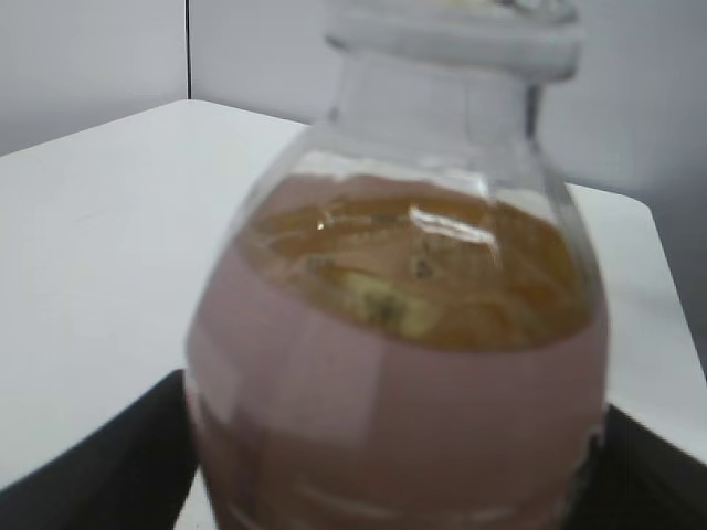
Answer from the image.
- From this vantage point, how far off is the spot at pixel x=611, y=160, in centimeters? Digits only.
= 47.7
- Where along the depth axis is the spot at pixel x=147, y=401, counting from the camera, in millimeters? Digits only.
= 100
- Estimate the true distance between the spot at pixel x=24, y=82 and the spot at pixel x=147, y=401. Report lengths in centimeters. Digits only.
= 45.6
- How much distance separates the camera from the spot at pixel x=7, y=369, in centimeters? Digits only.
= 21.0
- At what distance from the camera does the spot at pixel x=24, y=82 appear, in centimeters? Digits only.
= 45.3
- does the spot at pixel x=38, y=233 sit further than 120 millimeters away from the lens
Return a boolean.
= True
